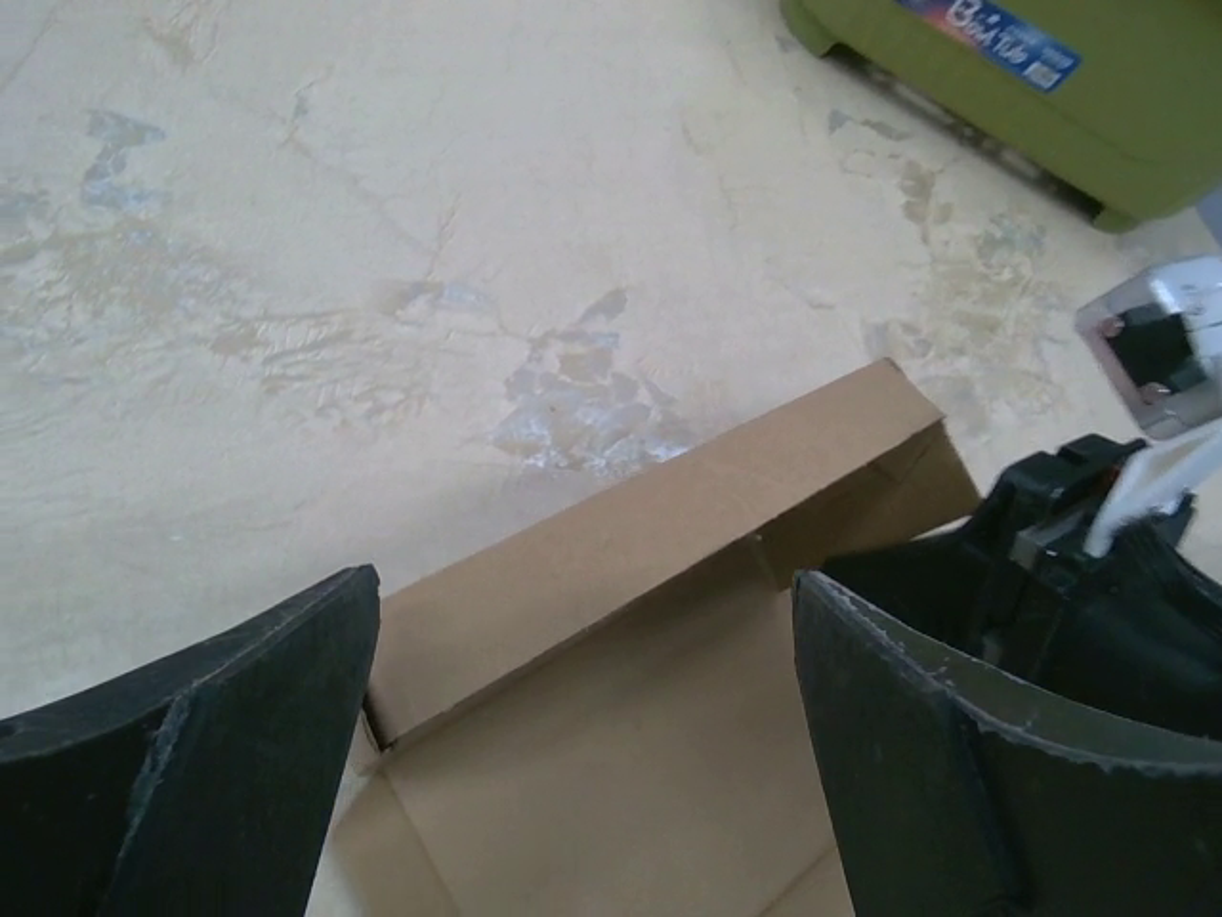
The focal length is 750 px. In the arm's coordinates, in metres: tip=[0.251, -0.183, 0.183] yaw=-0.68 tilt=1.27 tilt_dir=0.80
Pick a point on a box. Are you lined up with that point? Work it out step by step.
Box: pixel (587, 725)
Where the gripper would land if lowered straight down: (547, 624)
Error right in the image ≈ 0.044 m
Error up in the image ≈ -0.012 m
Image right, in the arm's axes = (cos(yaw), sin(yaw)) = (cos(-0.68), sin(-0.68)) = (0.778, -0.629)
Image up, in the arm's axes = (-sin(yaw), cos(yaw)) = (0.629, 0.778)
Move = error right · image right + error up · image up = 0.044 · (0.778, -0.629) + (-0.012) · (0.629, 0.778) = (0.027, -0.037) m
Goal = tip + move = (0.251, -0.183) + (0.027, -0.037) = (0.278, -0.220) m
Distance to move = √(0.027² + (-0.037)²) = 0.046 m
Lined up (within 0.02 m)? 0.046 ≥ 0.02, so no
